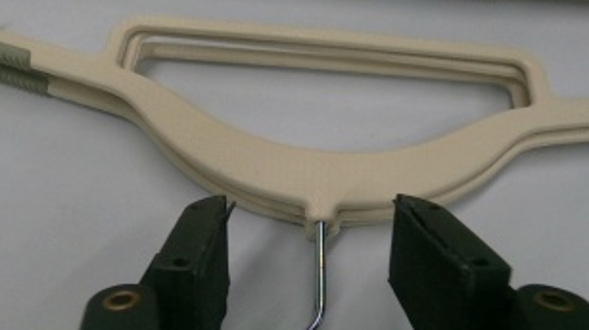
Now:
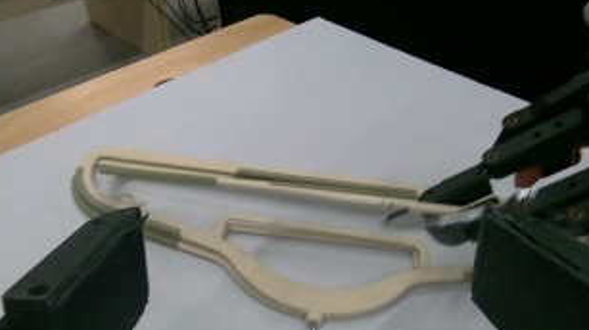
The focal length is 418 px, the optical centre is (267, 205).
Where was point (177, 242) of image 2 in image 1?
[45, 84]
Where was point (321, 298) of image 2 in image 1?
[332, 175]
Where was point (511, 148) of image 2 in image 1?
moved
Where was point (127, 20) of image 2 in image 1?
out of view
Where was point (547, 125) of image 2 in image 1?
moved
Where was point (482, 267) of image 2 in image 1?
on the gripper
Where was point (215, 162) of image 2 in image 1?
out of view
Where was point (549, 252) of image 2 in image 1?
on the gripper
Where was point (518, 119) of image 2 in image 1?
moved
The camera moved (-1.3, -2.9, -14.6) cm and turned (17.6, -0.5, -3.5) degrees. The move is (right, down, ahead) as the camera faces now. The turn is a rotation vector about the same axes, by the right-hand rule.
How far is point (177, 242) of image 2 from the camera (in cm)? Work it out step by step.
In image 1: (45, 84)
Lens distortion: small
Corrected for the turn = (45, 84) rotated by (-17.6, 0.5, 3.5) degrees = (63, 203)
Shift in x = 63 − 177 = -114 px
Pixels from centre = 63 − 267 = -204 px
Depth = (focal length × move right − pixels from centre × move ahead) / shift = (418 × (-1.3) − (-204) × (-14.6)) / (-114) = (-543.4 − 2978.4) / (-114) = -3521.8 / (-114) = 30.9 cm
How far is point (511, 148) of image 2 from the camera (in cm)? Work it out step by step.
In image 1: it moved, so can't triangulate
Depth ≈ 22.5 cm
